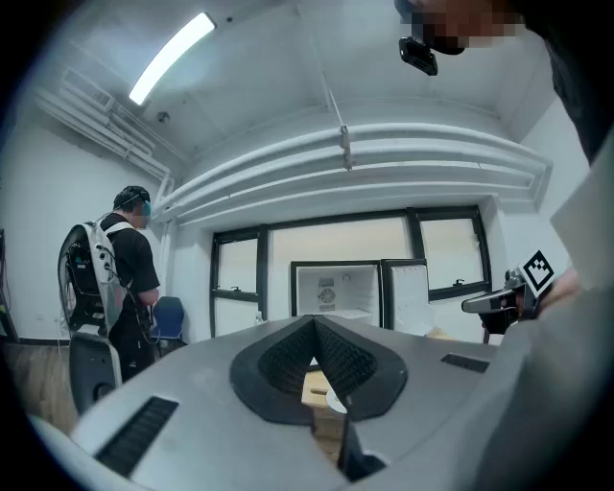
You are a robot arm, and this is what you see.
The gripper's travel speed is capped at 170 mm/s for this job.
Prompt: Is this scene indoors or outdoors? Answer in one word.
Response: Indoors

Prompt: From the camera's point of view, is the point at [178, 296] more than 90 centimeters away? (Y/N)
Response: Y

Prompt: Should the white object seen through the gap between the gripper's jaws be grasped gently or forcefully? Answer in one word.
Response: Gently

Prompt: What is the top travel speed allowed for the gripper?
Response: The gripper may travel at up to 170 mm/s.

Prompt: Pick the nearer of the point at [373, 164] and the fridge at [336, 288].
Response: fridge at [336, 288]

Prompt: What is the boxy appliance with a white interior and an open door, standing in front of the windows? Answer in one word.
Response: Fridge

